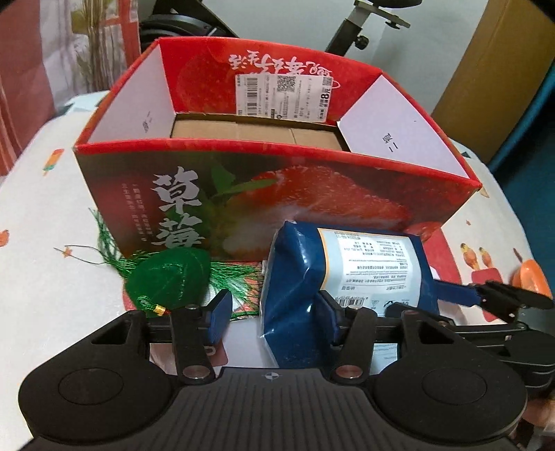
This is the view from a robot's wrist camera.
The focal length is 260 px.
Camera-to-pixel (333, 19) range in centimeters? Approx. 76.3 centimetres.
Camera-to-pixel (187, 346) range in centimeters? Approx. 7.2 centimetres.
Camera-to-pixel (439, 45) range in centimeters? Approx. 50.8 centimetres.
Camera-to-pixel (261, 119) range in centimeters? Approx. 33.4 centimetres.
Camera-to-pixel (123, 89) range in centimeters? Approx. 15.2 centimetres.
